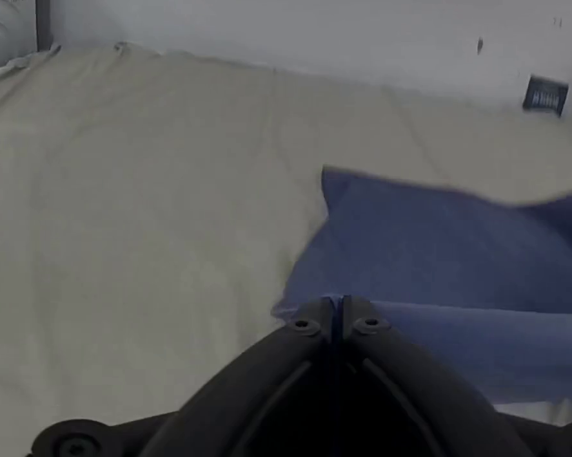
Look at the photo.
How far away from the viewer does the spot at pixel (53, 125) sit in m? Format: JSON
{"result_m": 0.53}

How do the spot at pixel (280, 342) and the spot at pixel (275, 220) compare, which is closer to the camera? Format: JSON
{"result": "spot at pixel (280, 342)"}

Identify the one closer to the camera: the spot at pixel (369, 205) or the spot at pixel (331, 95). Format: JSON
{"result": "spot at pixel (369, 205)"}

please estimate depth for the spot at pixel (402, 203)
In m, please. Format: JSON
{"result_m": 0.47}

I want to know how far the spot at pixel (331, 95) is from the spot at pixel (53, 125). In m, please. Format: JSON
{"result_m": 0.61}

